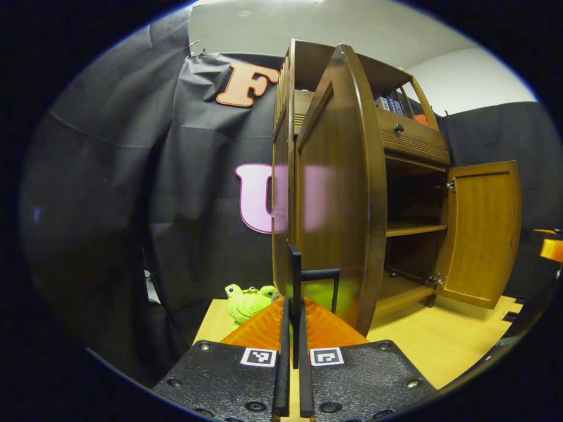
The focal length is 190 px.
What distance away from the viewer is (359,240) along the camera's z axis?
0.148 m

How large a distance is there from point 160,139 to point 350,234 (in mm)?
601

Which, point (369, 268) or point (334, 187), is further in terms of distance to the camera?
point (334, 187)

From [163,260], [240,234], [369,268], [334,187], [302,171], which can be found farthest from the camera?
[240,234]

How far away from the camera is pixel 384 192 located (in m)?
0.142

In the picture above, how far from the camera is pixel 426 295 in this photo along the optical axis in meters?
0.421

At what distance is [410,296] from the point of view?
1.445 feet

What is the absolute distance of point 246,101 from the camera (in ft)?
2.280

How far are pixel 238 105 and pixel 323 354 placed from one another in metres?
0.883

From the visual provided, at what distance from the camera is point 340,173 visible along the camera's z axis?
190 millimetres

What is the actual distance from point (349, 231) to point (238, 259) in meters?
0.552

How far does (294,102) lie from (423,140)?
1.273 ft

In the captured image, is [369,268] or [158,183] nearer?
[369,268]

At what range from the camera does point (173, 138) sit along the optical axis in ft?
1.713

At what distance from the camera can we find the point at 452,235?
41.1cm

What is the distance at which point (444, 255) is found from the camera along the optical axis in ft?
1.444

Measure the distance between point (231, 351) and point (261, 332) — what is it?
0.033 meters

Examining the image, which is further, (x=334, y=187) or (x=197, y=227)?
(x=197, y=227)

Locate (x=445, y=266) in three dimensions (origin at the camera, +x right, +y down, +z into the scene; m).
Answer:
(0.550, 0.215, 0.425)

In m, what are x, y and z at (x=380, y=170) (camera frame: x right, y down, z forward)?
(0.085, -0.041, 0.142)

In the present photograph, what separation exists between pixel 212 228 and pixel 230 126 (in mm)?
451

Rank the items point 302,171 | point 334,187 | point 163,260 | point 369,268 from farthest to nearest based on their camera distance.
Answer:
point 163,260
point 302,171
point 334,187
point 369,268

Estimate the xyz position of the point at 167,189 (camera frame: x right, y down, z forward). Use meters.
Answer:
(-0.361, -0.079, 0.510)
